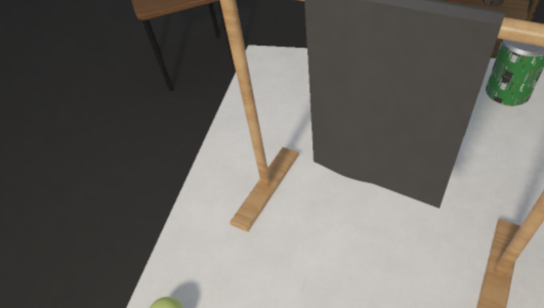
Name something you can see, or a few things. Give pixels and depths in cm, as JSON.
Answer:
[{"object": "can", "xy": [515, 72], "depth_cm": 64.4}]

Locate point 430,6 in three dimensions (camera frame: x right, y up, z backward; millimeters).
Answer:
(120, 111, -308)

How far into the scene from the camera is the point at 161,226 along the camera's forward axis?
1.744 m

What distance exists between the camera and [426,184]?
427 mm

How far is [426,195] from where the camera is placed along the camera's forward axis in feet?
1.441

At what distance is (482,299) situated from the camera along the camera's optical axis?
0.473 m

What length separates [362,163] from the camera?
457mm

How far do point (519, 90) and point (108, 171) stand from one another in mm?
1783

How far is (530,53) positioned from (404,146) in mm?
366

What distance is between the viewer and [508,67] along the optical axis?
64.8 centimetres

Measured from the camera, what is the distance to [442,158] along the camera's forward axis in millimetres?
393

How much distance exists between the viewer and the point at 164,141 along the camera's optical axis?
2.084 m

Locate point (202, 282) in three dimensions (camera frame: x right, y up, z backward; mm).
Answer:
(-91, -170, -546)
